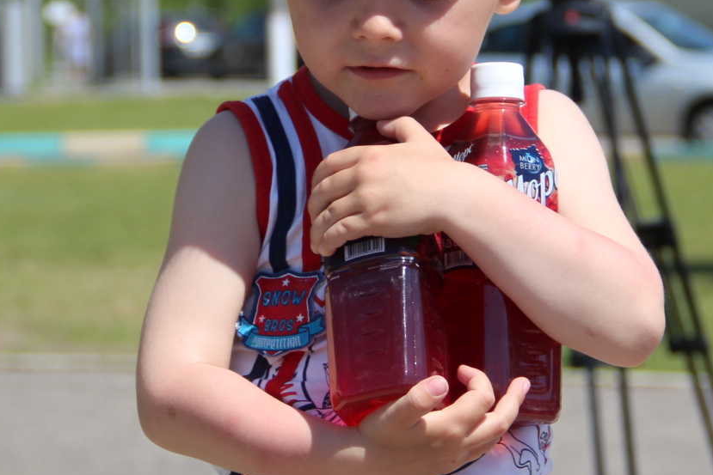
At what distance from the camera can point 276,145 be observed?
1.84m

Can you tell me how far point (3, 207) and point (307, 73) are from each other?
51.1 feet

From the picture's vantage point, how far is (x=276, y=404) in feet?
5.72

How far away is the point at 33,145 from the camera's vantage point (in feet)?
78.1

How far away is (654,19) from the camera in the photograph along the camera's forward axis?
24140mm

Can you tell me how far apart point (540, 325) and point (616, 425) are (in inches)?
248

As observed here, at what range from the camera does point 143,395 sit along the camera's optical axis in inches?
71.9

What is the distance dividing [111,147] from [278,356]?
70.3ft

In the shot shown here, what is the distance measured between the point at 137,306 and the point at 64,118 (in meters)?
20.0

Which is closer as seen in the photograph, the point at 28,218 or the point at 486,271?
the point at 486,271

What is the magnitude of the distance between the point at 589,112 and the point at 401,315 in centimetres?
1876

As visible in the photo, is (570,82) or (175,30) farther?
(570,82)

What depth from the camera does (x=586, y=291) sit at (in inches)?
67.5

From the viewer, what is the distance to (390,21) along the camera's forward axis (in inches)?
66.5

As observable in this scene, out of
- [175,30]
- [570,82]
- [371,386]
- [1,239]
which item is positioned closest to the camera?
[371,386]

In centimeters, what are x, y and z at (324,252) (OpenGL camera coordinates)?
(-3, -1, -169)

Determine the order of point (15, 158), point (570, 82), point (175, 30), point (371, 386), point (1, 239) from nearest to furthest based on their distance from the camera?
point (371, 386)
point (175, 30)
point (570, 82)
point (1, 239)
point (15, 158)

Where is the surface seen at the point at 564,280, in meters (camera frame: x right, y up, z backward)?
(0.20, -0.04, -1.71)

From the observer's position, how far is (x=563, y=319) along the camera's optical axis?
1.71 metres

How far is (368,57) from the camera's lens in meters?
1.71

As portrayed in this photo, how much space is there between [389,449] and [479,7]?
44 centimetres

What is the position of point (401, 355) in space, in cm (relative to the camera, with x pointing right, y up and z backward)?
(4, -11, -164)

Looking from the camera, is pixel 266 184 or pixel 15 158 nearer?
pixel 266 184
